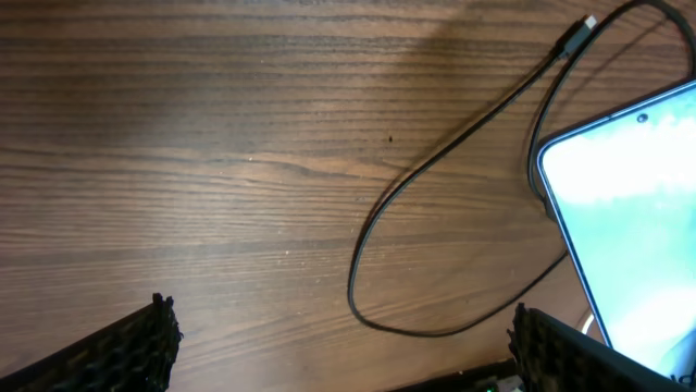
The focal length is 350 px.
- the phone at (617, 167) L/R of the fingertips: right
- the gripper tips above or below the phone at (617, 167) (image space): below
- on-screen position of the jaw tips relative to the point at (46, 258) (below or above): below
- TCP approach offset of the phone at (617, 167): 5.7 centimetres
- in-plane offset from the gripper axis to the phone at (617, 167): 10.5 centimetres right, 2.3 centimetres up
